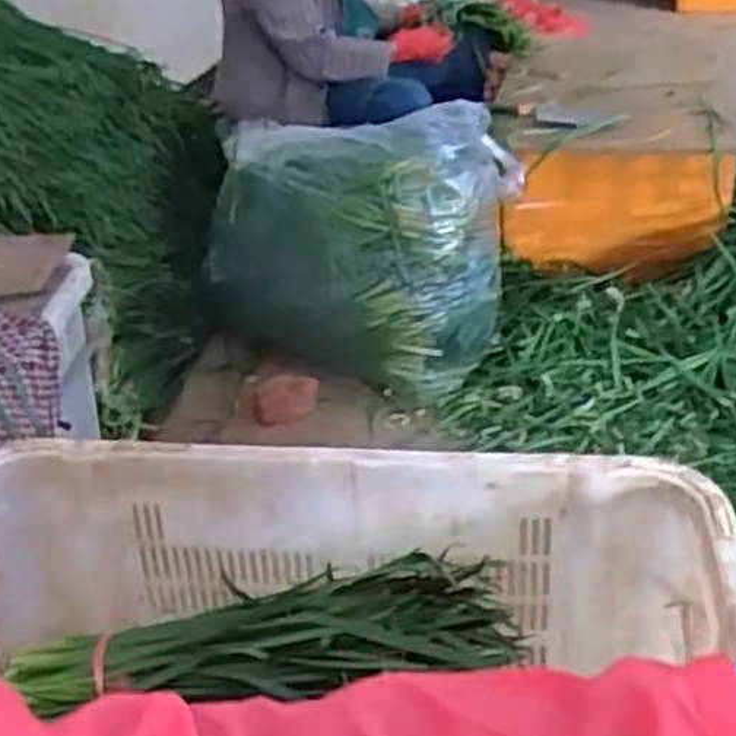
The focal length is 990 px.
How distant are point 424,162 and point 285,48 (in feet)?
2.419

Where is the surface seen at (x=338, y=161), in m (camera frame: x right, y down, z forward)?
(-0.046, -0.319, 1.534)

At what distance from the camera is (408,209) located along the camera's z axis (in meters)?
1.482

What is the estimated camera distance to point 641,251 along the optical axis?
191.4cm

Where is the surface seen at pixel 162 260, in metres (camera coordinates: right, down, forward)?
(-0.379, -0.199, 1.857)

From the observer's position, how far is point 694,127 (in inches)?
70.70

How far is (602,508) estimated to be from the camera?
2.854ft

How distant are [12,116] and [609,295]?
3.301 feet

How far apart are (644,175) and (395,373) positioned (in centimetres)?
62.0

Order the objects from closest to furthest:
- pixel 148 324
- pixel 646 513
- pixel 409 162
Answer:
pixel 646 513 < pixel 409 162 < pixel 148 324

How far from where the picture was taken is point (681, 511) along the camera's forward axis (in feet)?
2.760

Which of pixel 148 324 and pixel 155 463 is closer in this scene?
pixel 155 463

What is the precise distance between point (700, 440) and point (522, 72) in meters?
1.048

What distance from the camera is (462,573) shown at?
0.897m

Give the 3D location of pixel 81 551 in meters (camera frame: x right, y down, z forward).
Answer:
(-0.270, 0.173, 0.953)

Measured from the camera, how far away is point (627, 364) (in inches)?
63.54

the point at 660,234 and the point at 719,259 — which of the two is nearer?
the point at 719,259

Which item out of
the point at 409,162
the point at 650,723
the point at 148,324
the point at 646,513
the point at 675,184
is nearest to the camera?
the point at 650,723

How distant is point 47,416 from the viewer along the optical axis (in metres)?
1.132

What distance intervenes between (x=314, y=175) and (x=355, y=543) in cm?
77.9

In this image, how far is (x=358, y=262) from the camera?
5.120ft

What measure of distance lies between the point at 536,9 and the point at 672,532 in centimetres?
211.4
